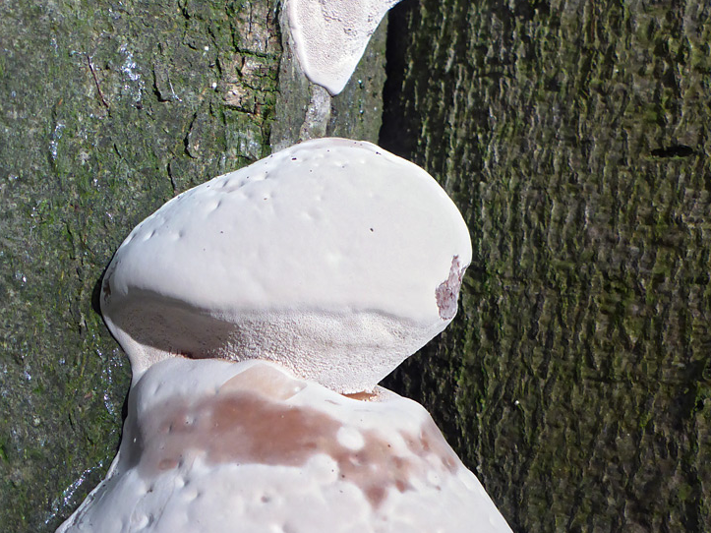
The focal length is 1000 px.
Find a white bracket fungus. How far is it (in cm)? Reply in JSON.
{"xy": [293, 266], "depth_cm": 24.7}
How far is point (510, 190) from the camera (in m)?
0.344
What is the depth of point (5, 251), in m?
0.272
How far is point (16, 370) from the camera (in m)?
0.274
